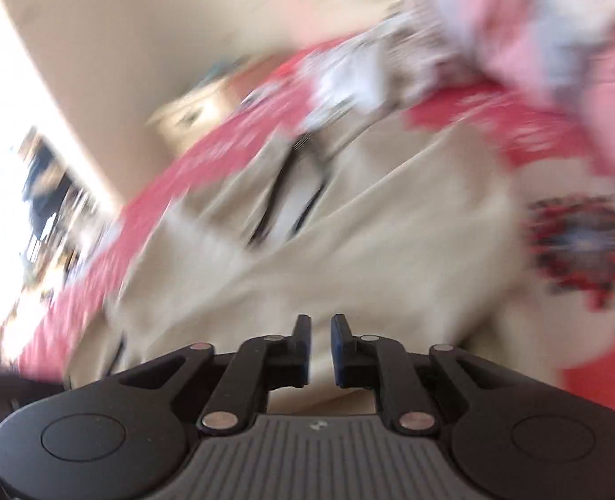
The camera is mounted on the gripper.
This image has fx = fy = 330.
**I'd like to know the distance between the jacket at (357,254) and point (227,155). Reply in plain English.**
A straight line from the jacket at (357,254) to point (227,155) would be 43.9cm long.

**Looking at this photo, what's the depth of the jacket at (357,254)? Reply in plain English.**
Seen from the camera, the jacket at (357,254) lies at a depth of 23.9cm.

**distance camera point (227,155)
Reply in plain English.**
The camera sees point (227,155) at a depth of 59.5cm.

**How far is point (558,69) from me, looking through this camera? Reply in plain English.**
Point (558,69) appears at a camera distance of 21.7cm.

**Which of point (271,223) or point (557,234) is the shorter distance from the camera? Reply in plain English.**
Measured from the camera, the closer of point (271,223) and point (557,234) is point (557,234).

